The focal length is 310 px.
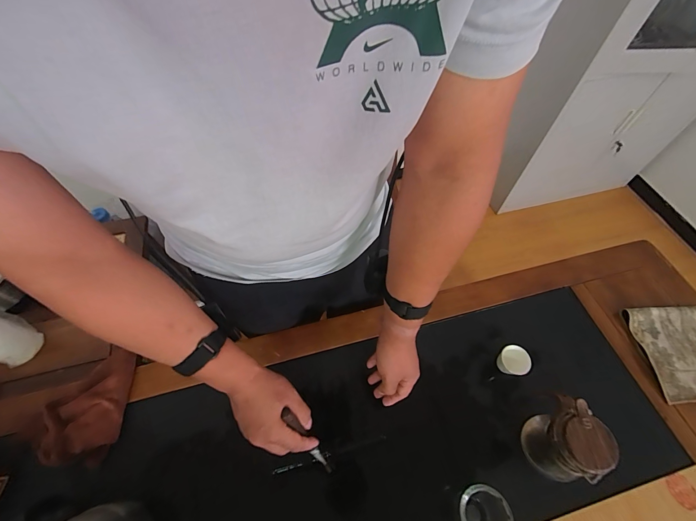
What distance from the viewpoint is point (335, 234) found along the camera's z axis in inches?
13.32

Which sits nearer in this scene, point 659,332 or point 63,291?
point 63,291

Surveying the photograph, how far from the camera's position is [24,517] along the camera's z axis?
0.405 metres

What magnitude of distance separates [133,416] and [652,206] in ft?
8.042

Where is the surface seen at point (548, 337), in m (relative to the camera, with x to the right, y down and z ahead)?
(0.419, 0.161, 0.651)

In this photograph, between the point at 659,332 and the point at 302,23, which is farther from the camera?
the point at 659,332

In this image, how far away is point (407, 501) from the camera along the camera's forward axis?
0.525 metres

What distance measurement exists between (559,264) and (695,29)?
1390mm

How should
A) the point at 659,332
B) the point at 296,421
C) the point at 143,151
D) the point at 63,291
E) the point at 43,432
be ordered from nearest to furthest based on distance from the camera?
the point at 143,151 < the point at 63,291 < the point at 296,421 < the point at 43,432 < the point at 659,332

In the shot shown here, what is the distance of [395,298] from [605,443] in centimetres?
36.2

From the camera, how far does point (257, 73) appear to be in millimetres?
181

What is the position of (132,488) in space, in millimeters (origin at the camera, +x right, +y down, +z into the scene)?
(-368, 388, 533)

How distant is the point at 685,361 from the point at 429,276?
64.6 cm

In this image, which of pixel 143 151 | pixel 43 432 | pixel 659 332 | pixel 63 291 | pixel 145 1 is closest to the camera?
pixel 145 1

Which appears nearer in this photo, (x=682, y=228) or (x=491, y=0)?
(x=491, y=0)

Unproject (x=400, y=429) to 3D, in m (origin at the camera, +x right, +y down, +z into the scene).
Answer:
(0.098, 0.317, 0.585)

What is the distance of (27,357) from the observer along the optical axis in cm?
68.1

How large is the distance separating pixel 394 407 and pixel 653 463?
441 millimetres

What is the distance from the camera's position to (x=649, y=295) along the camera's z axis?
68.9 cm

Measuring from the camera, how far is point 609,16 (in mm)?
978

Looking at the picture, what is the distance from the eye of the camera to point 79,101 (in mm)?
174

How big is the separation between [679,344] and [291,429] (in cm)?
78.5

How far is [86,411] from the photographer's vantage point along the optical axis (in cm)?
54.5
